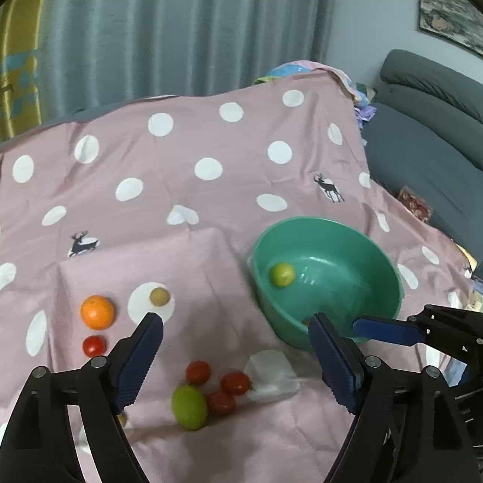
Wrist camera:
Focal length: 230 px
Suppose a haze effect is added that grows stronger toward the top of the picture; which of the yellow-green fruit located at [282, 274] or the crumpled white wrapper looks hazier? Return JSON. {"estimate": "the yellow-green fruit"}
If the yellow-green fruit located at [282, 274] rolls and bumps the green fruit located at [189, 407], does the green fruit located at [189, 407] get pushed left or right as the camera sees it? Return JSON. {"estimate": "left"}
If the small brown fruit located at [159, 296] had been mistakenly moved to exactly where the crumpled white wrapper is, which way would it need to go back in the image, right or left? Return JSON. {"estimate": "left"}
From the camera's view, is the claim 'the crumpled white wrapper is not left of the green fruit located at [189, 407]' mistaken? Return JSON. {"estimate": "no"}
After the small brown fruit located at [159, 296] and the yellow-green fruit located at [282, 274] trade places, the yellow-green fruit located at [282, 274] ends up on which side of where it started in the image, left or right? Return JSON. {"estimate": "left"}
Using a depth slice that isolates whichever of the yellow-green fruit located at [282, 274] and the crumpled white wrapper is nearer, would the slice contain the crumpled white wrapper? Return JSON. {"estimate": "yes"}
